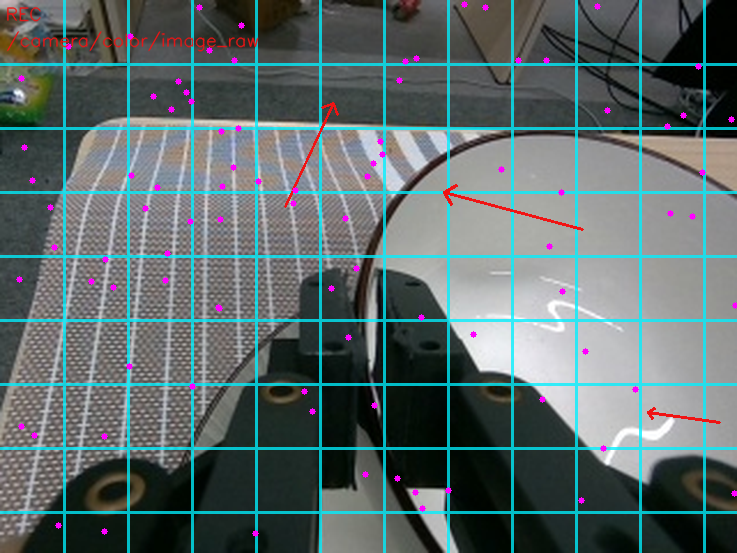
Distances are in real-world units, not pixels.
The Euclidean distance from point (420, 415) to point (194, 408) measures 11.6 cm.
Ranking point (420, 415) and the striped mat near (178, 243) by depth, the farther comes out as the striped mat near (178, 243).
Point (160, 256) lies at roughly 19.9 cm from the camera.
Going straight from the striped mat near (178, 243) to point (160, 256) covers 1.0 cm.
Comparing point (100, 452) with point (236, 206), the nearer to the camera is point (100, 452).
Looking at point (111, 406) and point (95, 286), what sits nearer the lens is point (111, 406).
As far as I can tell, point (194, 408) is 16.4 cm from the camera.
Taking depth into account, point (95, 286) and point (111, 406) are 5.2 cm apart.
